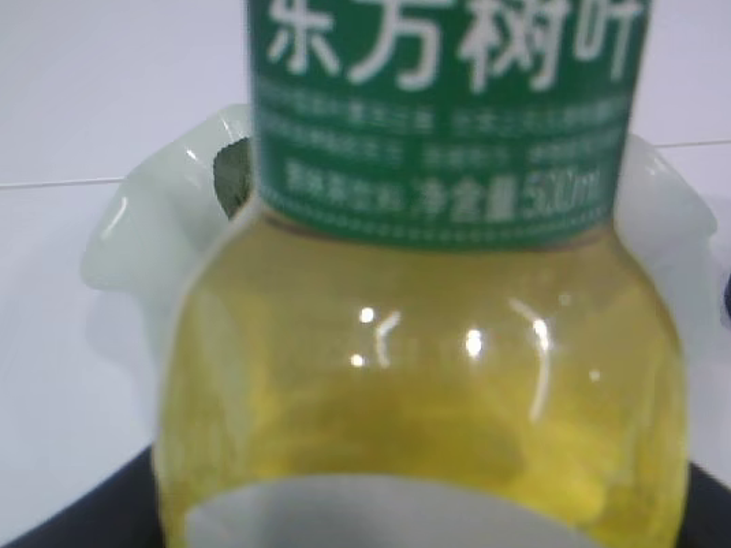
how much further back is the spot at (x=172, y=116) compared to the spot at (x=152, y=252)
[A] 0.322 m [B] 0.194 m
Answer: [B] 0.194 m
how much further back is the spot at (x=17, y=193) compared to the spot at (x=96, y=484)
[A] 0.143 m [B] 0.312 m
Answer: [A] 0.143 m
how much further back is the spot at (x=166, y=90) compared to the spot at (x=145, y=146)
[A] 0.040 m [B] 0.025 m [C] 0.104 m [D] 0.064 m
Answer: [D] 0.064 m
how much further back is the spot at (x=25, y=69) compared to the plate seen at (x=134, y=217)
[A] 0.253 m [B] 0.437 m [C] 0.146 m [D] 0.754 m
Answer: [A] 0.253 m
